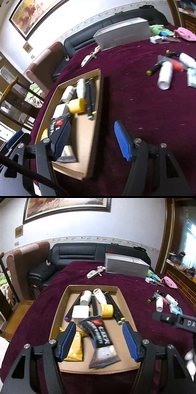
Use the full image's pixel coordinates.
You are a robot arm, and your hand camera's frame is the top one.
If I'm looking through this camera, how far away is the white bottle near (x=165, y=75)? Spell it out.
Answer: Eighteen centimetres
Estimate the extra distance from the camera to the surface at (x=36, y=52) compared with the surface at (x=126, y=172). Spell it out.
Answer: One hundred sixty-seven centimetres
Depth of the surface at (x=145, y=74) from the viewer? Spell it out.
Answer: Twenty-five centimetres
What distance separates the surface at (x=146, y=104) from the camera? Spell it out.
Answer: Nineteen centimetres
